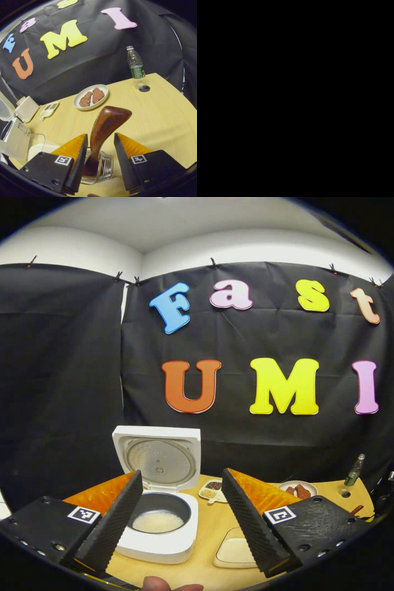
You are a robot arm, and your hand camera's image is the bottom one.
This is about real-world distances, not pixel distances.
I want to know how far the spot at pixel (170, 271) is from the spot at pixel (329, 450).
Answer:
147.2 centimeters
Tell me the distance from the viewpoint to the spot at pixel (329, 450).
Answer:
62.9 centimeters
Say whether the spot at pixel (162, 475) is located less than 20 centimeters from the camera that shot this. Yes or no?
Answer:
no
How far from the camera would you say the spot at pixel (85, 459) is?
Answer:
70.9 centimeters
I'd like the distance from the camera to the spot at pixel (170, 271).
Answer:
85.3 centimeters
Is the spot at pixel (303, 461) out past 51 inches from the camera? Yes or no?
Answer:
no
